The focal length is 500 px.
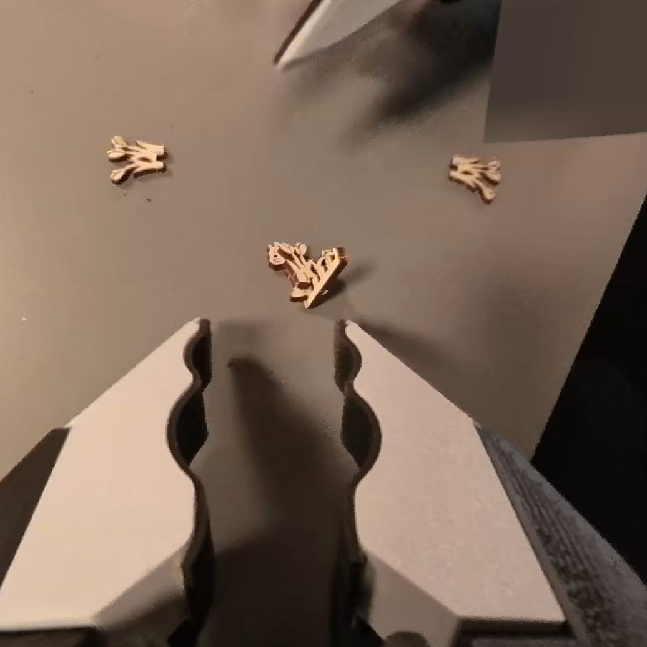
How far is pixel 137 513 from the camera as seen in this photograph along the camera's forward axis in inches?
2.83

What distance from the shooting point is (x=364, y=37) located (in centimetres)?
23.7

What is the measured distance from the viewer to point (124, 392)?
0.324 feet

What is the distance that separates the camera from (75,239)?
0.167 metres

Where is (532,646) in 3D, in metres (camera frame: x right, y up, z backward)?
(0.025, -0.039, -0.059)

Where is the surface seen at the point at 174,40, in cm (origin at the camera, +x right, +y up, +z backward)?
(-6.4, 11.4, -21.7)

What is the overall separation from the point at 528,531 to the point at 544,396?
0.106 metres

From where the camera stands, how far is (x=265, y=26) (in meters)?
0.230

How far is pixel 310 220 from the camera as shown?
188 millimetres

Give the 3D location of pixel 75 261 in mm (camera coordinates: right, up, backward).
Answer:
(-84, 20, -164)

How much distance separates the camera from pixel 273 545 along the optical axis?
13.5 cm

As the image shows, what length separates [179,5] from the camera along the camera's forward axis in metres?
0.227

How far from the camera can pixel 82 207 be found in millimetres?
174

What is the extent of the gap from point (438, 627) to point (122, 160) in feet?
0.593
